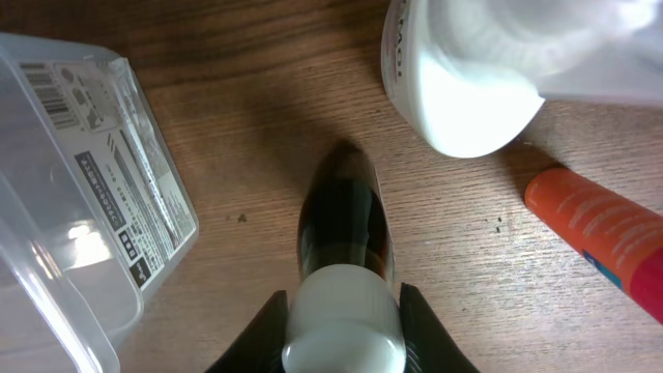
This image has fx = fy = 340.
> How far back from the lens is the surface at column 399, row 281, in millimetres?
The camera is separated from the surface at column 399, row 281 by 199 mm.
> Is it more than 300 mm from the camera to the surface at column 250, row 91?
No
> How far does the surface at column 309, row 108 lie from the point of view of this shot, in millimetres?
The surface at column 309, row 108 sits 167 mm from the camera.
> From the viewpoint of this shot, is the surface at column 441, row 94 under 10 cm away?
Yes
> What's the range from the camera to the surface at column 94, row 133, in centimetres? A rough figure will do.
Looking through the camera, the surface at column 94, row 133 is about 13 cm away.
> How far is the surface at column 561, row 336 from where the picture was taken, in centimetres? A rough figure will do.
In this image, the depth of the surface at column 561, row 336 is roughly 20 cm.
